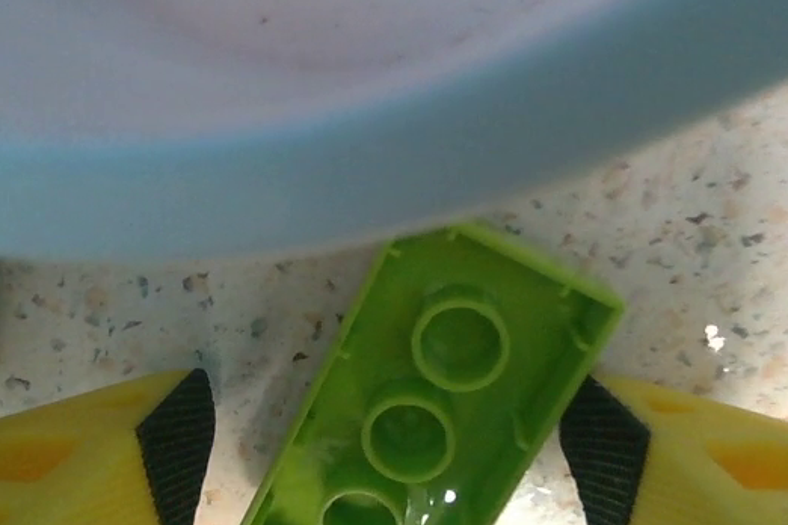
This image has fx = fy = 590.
From the end effector fingertips to the loose green brick @ 429,414 it is 9 mm.
